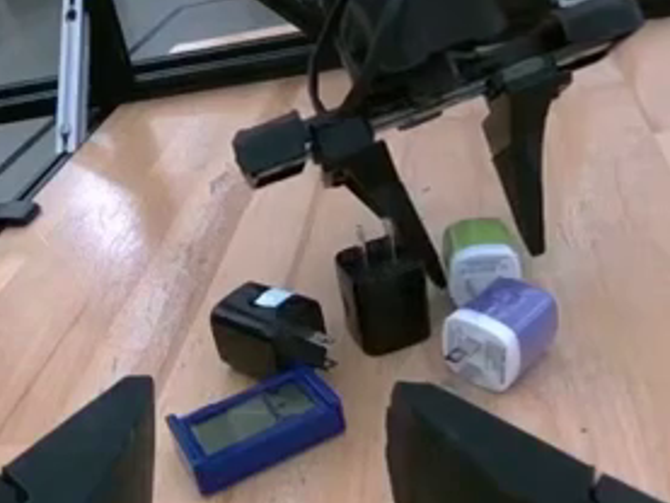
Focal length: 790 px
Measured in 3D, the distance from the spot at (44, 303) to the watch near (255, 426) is 19.1 cm.
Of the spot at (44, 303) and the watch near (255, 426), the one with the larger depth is the spot at (44, 303).
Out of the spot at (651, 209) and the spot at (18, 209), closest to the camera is the spot at (651, 209).
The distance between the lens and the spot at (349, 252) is 34.4 cm.
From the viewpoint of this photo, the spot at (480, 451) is 8.3 cm away.
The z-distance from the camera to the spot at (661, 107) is 50.9 cm.
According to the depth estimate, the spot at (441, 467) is 8.9 cm from the camera.
